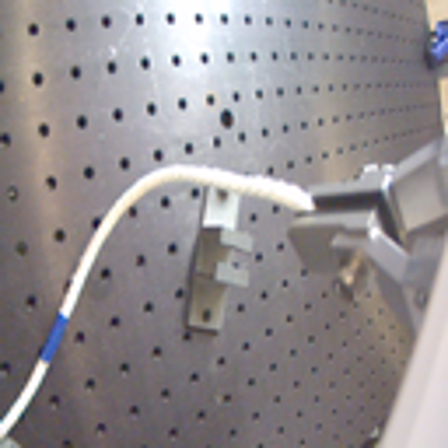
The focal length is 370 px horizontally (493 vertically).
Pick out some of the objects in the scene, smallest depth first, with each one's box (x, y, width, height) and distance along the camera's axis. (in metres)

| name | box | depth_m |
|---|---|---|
| blue object | [42, 315, 24, 49] | 0.197 |
| metal bracket | [189, 189, 63, 143] | 0.241 |
| blue object | [427, 21, 21, 45] | 0.500 |

